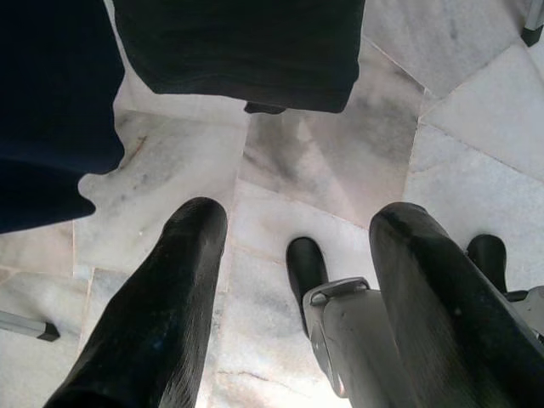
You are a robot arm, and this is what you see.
How far is point x=431, y=235 from me, looking through this camera, in m? Just the number.
0.077
Is point x=479, y=81 at less than 0.33 metres from the camera?
no
Camera-to-point x=115, y=229 range, in m? Just the number.
0.650
quick q: point x=435, y=16 under 0.4 metres from the cam?
no
